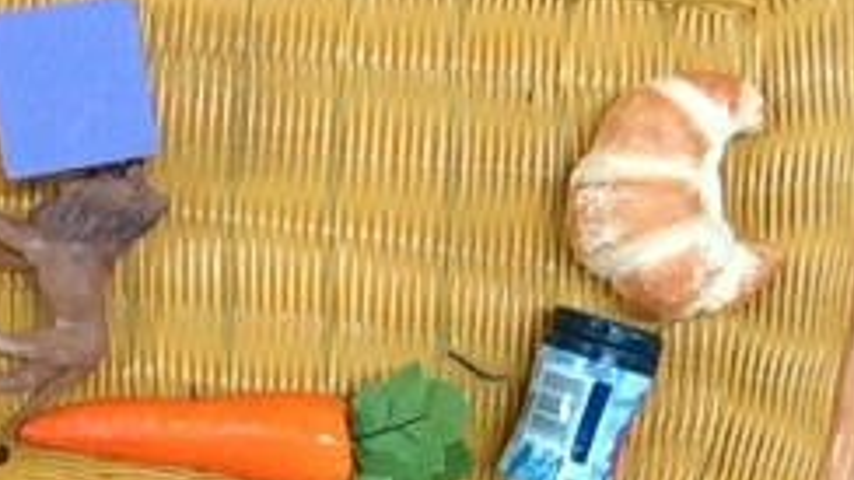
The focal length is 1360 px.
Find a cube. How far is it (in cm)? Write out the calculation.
Position in the image: (64, 64)
Endpoints: (55, 5), (83, 167)
Size in the image = √((83 - 55)² + (167 - 5)²) = 164 px
True size ≈ 6.0 cm
Depth = focal length · true size / size in the image = 1360 · 6.0 / 164 = 49.8 cm
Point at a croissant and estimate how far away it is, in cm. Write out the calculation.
Position in the image: (649, 225)
Endpoints: (658, 80), (680, 317)
Size in the image = √((680 - 658)² + (317 - 80)²) = 238 px
True size ≈ 9.5 cm
Depth = focal length · true size / size in the image = 1360 · 9.5 / 238 = 54.3 cm
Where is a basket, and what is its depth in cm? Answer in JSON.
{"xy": [400, 33], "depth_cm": 56.5}
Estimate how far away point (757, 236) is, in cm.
56.3
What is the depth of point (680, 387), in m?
0.587
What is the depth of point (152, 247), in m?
0.583
